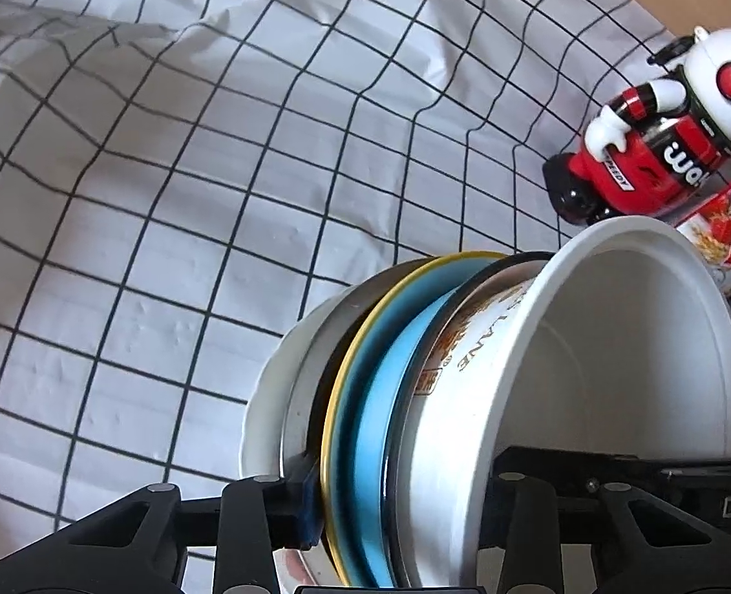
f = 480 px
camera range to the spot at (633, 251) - 0.130 meters.
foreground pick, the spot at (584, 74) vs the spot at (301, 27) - The spot at (301, 27).
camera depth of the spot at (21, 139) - 0.198 meters.
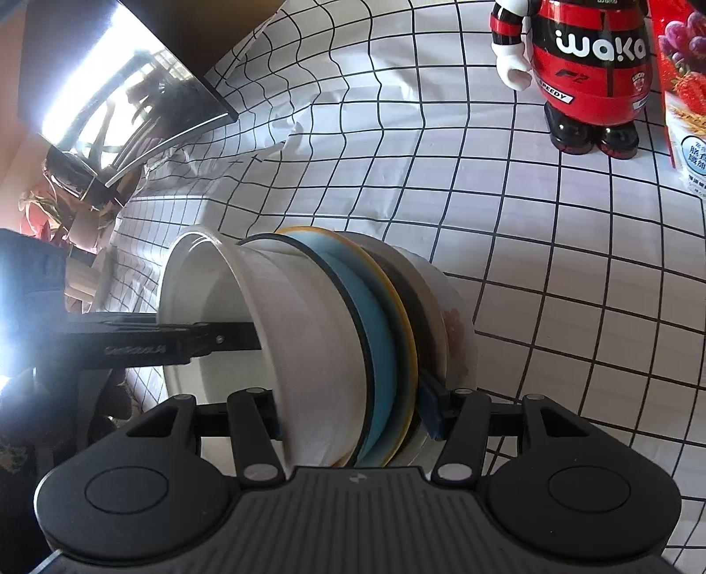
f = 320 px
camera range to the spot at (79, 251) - 0.689 meters.
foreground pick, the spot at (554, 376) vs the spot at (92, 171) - The spot at (554, 376).
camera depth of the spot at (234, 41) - 0.315 meters.
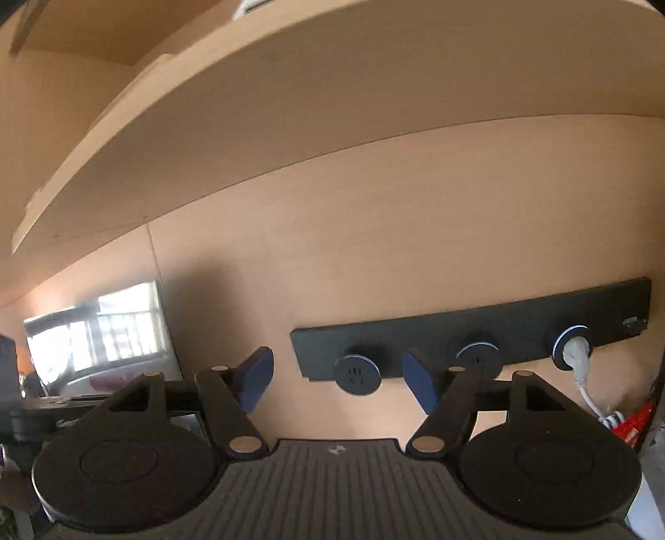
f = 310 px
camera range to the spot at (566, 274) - 0.235 meters.
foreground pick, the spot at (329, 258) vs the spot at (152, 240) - The spot at (329, 258).
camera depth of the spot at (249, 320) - 0.370 meters.
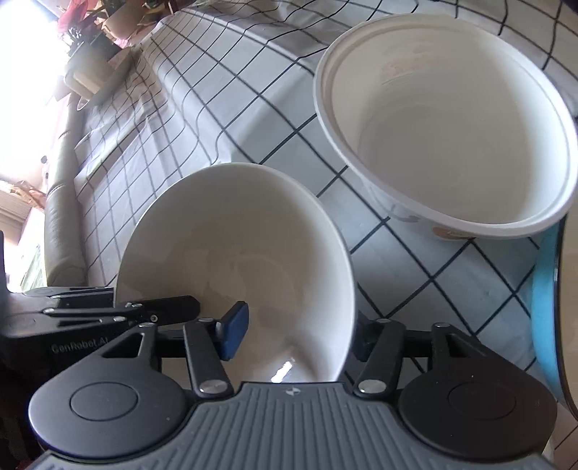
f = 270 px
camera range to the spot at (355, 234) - 0.169 meters.
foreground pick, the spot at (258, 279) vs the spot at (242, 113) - The spot at (258, 279).
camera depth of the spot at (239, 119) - 0.187 meters.
